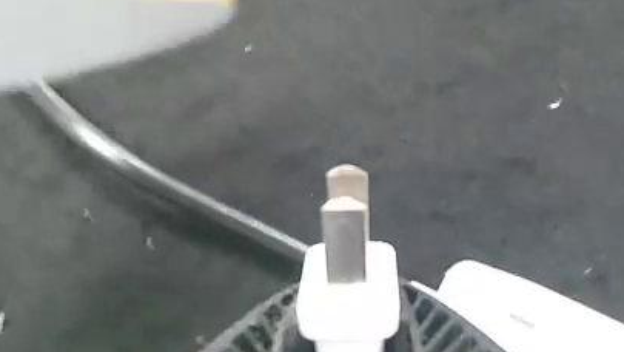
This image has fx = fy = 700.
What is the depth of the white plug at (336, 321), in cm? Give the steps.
Actual size ≈ 1.6 cm
Endpoints: (295, 314), (395, 333)
Size in the image = √((395 - 295)² + (333 - 314)²) = 102 px
Distance = focal length · actual size / size in the image = 700 · 1.6 / 102 = 11.0 cm
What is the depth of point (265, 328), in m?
0.11
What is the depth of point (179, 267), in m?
0.16
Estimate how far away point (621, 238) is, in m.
0.17
